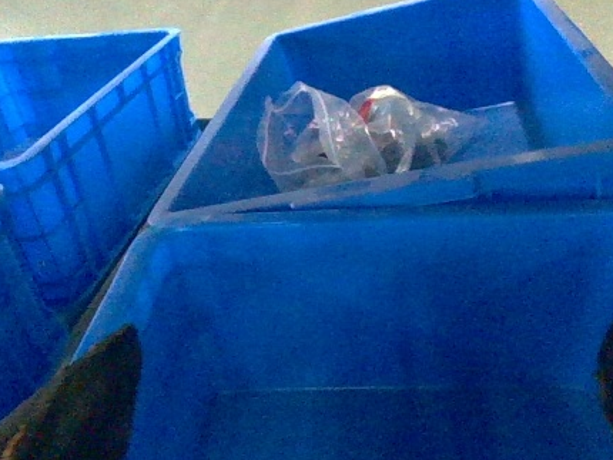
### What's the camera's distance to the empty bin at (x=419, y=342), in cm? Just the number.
41.0

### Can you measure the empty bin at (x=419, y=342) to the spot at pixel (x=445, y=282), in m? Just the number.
0.057

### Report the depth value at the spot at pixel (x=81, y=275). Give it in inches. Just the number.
22.8

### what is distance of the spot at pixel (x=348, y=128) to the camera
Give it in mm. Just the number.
601

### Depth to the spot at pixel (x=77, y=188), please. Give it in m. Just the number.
0.573

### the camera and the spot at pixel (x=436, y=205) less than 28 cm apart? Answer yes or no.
No.

